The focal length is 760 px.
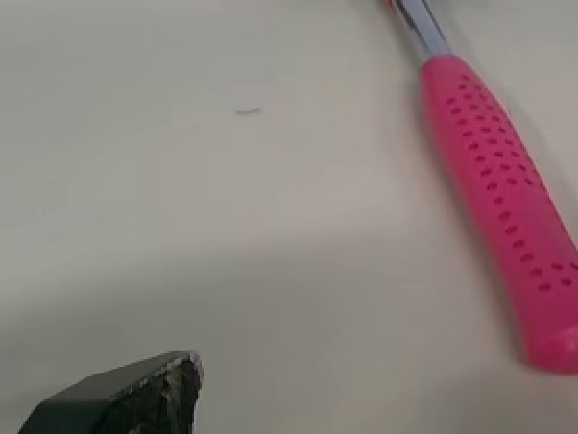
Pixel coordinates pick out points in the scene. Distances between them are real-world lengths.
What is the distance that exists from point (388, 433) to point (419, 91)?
0.104m

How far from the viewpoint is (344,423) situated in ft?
0.449

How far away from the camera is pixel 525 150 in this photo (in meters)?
0.177

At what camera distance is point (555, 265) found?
0.151 metres

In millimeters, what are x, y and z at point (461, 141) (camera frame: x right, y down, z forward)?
(41, -18, 178)

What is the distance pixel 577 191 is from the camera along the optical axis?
0.599 feet

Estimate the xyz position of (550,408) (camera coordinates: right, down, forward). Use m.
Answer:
(0.051, 0.037, 0.141)

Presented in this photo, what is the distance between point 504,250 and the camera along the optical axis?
157 millimetres

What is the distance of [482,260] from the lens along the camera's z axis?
167mm

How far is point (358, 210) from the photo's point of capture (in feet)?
0.568

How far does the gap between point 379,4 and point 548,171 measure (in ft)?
0.260

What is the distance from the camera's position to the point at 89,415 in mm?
74

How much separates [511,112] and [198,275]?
0.321 feet

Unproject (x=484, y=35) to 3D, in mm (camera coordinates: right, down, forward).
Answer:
(58, -54, 225)

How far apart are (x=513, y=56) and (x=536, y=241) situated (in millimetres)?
82

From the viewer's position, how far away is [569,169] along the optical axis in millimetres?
188
